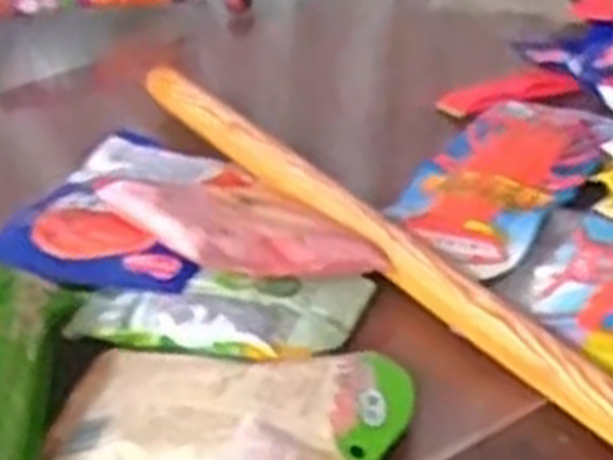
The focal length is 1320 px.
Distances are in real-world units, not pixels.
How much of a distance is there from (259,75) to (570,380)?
69.2 centimetres

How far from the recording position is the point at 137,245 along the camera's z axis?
69.1 centimetres

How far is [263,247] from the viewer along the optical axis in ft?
2.098

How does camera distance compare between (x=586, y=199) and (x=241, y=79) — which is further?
(x=241, y=79)

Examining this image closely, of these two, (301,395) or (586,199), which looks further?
(586,199)

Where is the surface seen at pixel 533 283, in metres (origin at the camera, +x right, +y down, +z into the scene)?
(0.115, 0.027, 0.662)

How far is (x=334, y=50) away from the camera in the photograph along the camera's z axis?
4.146ft

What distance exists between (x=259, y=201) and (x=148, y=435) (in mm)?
188

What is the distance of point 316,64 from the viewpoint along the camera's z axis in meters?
1.254

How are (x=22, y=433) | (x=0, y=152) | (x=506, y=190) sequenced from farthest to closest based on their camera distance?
(x=0, y=152)
(x=506, y=190)
(x=22, y=433)

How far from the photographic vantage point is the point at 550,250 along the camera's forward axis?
27.06 inches

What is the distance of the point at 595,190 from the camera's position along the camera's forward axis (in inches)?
28.80

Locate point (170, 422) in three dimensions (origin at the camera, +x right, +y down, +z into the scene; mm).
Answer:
(-57, 81, 555)

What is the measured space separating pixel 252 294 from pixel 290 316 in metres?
0.022

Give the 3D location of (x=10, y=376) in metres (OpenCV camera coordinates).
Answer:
(-0.124, 0.062, 0.564)

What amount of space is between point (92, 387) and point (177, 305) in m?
0.059

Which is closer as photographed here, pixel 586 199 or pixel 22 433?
pixel 22 433

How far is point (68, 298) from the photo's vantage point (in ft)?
2.199

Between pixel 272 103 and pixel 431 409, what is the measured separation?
0.664 metres

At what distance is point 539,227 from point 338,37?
23.46 inches

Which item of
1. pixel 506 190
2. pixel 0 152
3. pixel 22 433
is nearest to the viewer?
pixel 22 433

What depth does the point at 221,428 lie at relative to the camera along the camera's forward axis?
0.553m

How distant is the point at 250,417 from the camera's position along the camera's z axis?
0.558m
